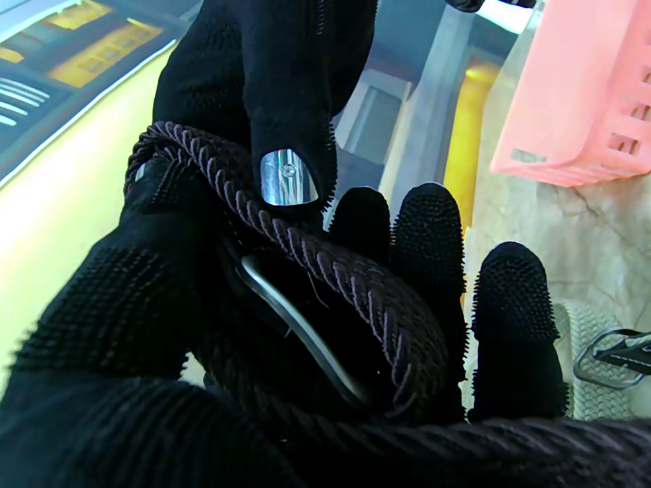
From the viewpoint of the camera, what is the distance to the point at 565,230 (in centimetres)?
34.9

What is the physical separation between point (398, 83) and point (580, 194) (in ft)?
1.749

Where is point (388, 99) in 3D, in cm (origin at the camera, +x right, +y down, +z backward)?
(12.7, -28.8, -75.0)

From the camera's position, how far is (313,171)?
0.324ft

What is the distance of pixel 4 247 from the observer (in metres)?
0.428

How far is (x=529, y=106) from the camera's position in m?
0.367

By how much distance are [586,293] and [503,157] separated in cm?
14.8

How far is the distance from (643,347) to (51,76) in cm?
78.1

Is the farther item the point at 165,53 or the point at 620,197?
the point at 165,53

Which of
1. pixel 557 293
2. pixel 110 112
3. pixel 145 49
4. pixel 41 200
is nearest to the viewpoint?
pixel 557 293

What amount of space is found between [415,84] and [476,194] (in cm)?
29.3

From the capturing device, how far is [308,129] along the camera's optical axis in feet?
0.329

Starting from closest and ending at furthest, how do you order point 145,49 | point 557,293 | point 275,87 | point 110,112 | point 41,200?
point 275,87 < point 557,293 < point 41,200 < point 110,112 < point 145,49

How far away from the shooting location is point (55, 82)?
0.581 metres

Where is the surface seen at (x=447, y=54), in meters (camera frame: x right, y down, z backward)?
(0.273, -0.424, -0.843)

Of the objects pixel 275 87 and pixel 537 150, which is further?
pixel 537 150

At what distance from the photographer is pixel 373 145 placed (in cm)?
67.0

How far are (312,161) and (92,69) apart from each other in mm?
696

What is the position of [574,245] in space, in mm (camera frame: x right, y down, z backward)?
(222, 1, -329)

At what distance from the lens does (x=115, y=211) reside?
0.485 metres

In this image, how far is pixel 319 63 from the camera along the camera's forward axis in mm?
107

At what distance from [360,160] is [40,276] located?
1.572ft

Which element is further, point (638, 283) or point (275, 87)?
point (638, 283)
